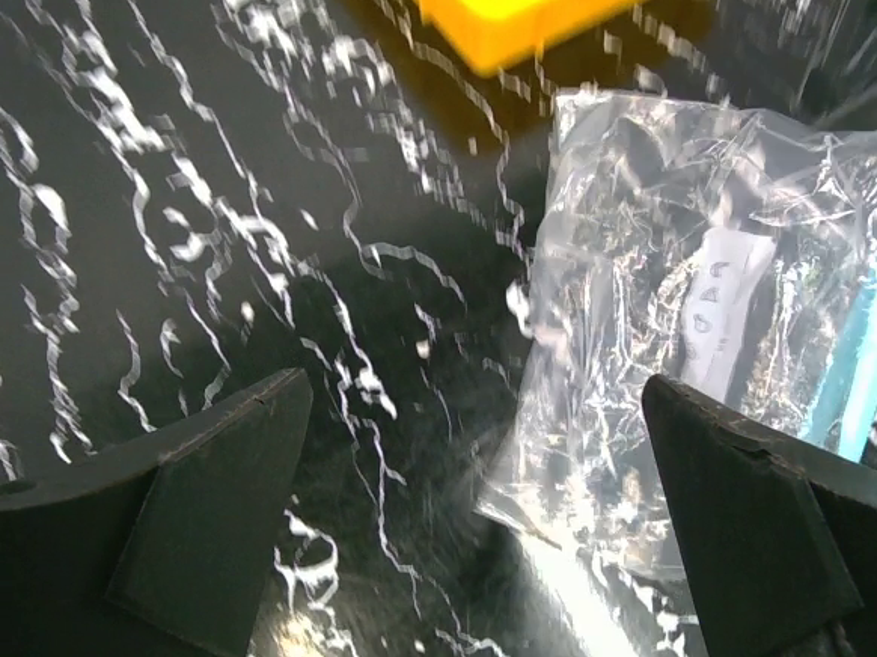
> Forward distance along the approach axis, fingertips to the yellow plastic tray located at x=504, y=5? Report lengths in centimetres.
23.5 centimetres
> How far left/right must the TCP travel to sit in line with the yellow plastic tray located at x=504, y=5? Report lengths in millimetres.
right: 10 millimetres
